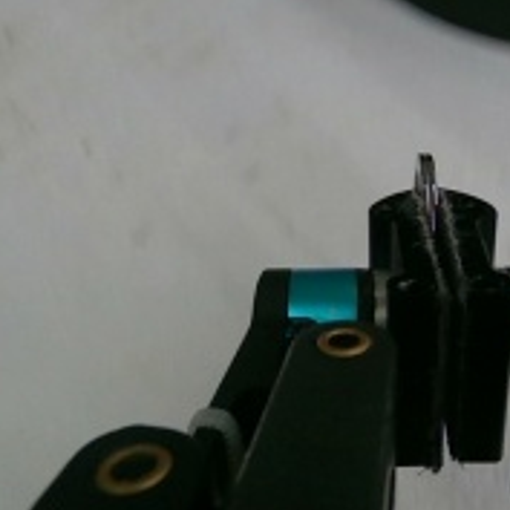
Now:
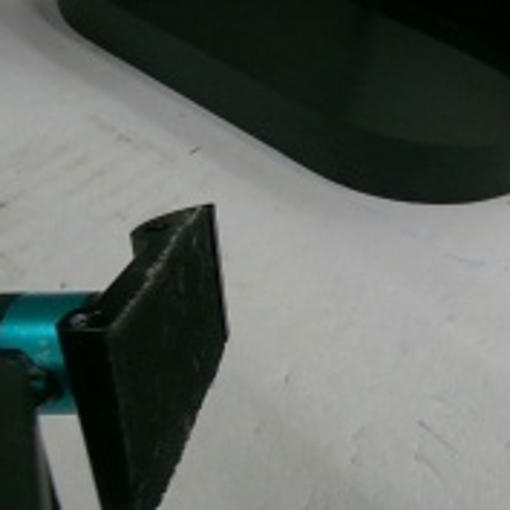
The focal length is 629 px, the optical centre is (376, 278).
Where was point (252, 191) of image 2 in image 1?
[319, 27]
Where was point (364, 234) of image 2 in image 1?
[462, 93]
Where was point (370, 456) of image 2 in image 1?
hidden
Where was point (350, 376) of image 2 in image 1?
hidden
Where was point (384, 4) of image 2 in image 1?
out of view
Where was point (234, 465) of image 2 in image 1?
hidden
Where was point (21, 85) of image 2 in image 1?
out of view
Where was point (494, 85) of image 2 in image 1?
out of view
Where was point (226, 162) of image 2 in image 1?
out of view
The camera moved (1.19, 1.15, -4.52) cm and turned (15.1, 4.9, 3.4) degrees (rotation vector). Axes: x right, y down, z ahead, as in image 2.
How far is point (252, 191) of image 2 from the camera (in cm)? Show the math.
Match in image 1: (319, 27)
Lens distortion: small
Corrected for the turn = (319, 27) rotated by (-15.1, -4.9, -3.4) degrees = (260, 208)
Disparity in y = 208 - 191 = 17 px
Pixels from centre = 208 - 278 = -70 px
Depth = (focal length * move down - pixels from centre * move ahead) / disparity = (629 * 1.15 - (-70) * (-4.52)) / 17 = (723.35 - 316.4) / 17 = 406.95 / 17 = 23.9 cm
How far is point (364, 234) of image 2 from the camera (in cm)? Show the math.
Match in image 1: (462, 93)
Lens distortion: small
Corrected for the turn = (462, 93) rotated by (-15.1, -4.9, -3.4) degrees = (399, 262)
Disparity in x = 399 - 364 = 35 px
Pixels from centre = 399 - 376 = 23 px
Depth = (focal length * move right - pixels from centre * move ahead) / disparity = (629 * 1.19 - 23 * (-4.52)) / 35 = (748.51 - (-103.96)) / 35 = 852.47 / 35 = 24.4 cm
